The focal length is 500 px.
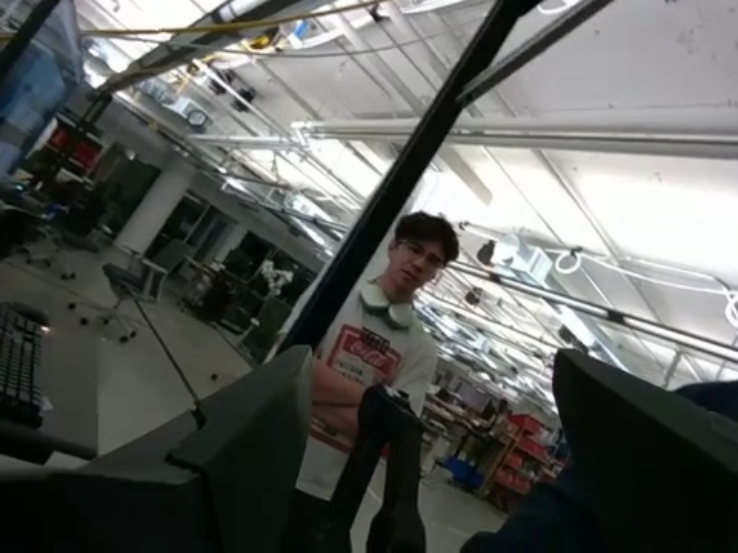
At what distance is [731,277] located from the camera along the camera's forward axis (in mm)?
3622

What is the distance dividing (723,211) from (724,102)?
104.5 cm

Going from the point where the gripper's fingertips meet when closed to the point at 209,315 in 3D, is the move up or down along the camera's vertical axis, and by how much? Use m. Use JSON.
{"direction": "down", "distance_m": 0.385}

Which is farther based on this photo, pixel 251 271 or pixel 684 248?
pixel 251 271

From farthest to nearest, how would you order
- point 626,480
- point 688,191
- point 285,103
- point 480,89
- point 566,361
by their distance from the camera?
point 285,103 > point 688,191 > point 480,89 > point 566,361 > point 626,480

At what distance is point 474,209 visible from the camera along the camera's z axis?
5012 millimetres

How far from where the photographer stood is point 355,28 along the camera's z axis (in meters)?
3.455

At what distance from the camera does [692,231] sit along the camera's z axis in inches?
136.48

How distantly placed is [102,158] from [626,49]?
15.008 feet

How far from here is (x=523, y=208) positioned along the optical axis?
4.542 m

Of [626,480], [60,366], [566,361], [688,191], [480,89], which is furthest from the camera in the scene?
[688,191]

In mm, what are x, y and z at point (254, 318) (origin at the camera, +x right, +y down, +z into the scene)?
(-1188, 443, 5247)

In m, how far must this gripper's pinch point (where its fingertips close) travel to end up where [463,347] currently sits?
5.363

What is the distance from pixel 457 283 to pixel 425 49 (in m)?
2.701

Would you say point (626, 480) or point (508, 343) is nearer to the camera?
point (626, 480)

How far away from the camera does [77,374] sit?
1065mm

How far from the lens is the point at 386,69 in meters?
3.632

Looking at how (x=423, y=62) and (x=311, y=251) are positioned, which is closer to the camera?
(x=423, y=62)

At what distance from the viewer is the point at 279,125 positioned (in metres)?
5.248

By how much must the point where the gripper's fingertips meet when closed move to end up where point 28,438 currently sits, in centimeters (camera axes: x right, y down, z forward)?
(-53.6, 22.9, 66.7)

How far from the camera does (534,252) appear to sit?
16.483ft

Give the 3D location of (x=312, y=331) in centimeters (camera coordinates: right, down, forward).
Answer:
(-7.1, 7.0, 64.1)

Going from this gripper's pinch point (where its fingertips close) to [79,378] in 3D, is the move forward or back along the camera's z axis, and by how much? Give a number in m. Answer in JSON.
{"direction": "forward", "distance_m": 0.939}

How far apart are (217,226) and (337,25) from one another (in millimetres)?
2543

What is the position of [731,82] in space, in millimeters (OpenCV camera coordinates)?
(1718, -923, 2271)

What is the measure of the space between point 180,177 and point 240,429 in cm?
552.4

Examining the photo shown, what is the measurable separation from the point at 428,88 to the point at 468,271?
89.88 inches
